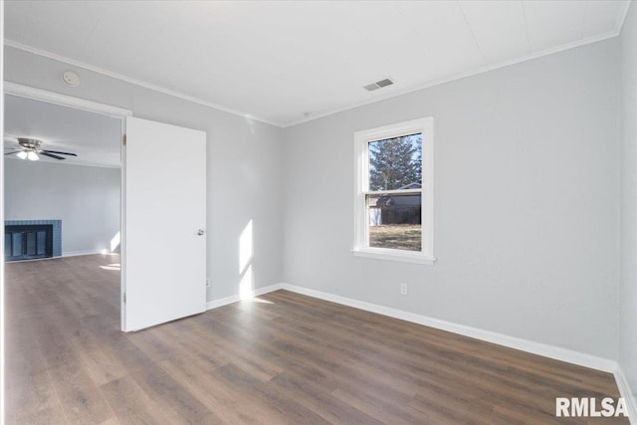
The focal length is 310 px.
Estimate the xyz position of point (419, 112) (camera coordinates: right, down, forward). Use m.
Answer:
(1.09, -1.08, 3.34)

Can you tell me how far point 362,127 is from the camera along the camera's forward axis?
3.82 metres

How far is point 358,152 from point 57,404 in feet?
11.5

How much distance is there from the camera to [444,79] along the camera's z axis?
3.12 metres

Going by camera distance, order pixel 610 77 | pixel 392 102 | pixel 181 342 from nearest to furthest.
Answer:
pixel 610 77
pixel 181 342
pixel 392 102

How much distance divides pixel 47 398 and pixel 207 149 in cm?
273

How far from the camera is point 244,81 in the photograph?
10.6 ft

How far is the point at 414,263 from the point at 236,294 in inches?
93.6

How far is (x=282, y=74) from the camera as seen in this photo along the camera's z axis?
3.06 meters

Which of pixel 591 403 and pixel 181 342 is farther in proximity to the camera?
pixel 181 342

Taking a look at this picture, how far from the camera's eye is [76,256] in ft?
27.0

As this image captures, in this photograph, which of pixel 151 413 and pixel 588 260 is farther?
pixel 588 260

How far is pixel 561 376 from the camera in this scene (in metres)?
2.32

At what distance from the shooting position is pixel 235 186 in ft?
13.7

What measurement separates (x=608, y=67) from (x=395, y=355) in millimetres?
2828

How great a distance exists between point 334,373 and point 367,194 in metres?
2.16

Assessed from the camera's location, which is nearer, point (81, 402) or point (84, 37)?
point (81, 402)

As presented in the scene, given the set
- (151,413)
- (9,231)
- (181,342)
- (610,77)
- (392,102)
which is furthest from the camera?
(9,231)

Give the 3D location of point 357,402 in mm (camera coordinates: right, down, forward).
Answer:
(260, 1259, 2045)

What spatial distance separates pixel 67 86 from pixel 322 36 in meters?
2.35

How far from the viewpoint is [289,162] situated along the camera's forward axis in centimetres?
473

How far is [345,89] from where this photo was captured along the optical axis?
11.2ft

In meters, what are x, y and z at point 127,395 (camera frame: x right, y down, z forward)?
(-1.30, 1.25, 2.11)
